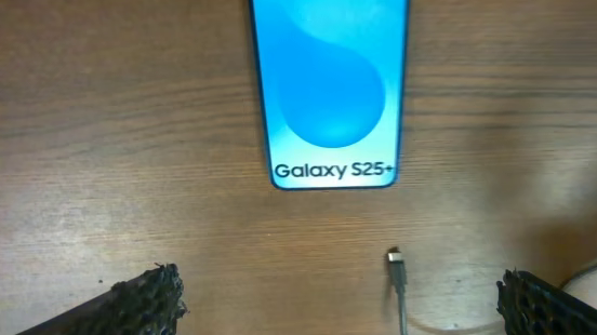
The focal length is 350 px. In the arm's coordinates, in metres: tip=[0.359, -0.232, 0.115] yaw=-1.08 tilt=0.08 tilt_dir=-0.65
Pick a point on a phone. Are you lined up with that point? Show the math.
Phone: pixel (328, 11)
Spot straight below the gripper: (330, 142)
Offset right in the image ≈ -0.001 m
Offset up in the image ≈ 0.068 m
Image right, in the arm's axes = (cos(yaw), sin(yaw)) = (cos(-1.08), sin(-1.08)) = (0.471, -0.882)
Image up, in the arm's axes = (-sin(yaw), cos(yaw)) = (0.882, 0.471)
Move = offset right * image right + offset up * image up = -0.001 * (0.471, -0.882) + 0.068 * (0.882, 0.471) = (0.060, 0.033) m
Goal = tip + move = (0.359, -0.232) + (0.060, 0.033) = (0.419, -0.199) m
Distance to move = sqrt(0.060^2 + 0.033^2) = 0.068 m
Lined up (within 0.02 m)? 0.068 >= 0.02, so no
